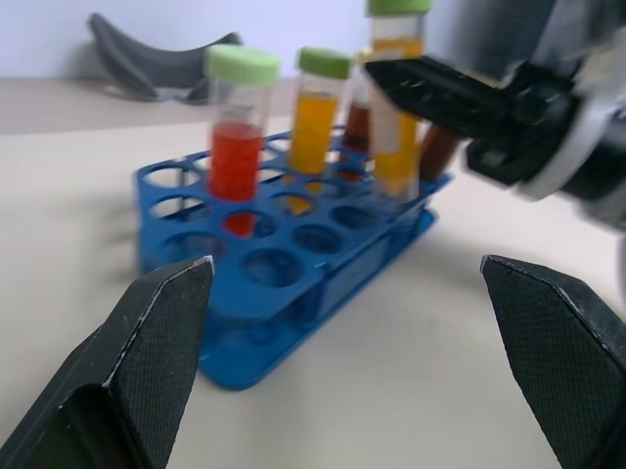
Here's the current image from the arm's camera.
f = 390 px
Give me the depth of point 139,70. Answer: Roughly 493 millimetres.
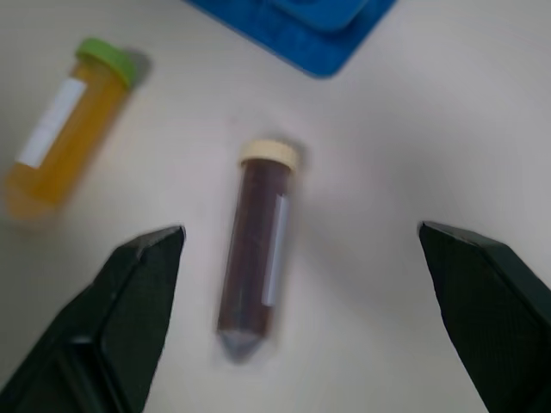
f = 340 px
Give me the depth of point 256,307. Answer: Roughly 168 millimetres.
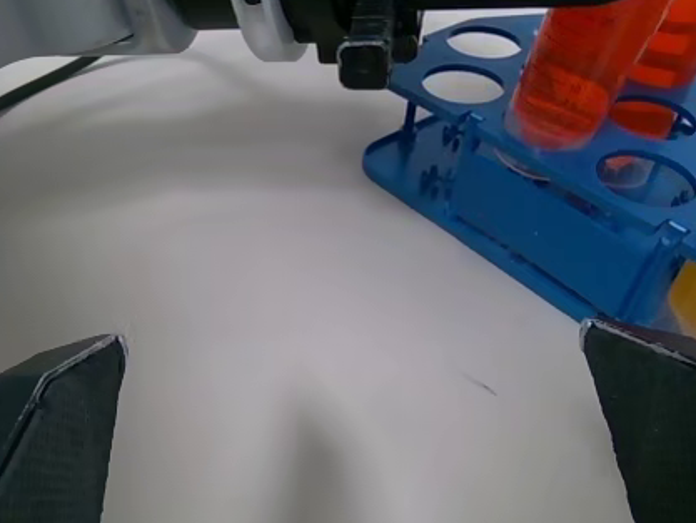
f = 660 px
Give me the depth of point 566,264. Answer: Roughly 213 millimetres.
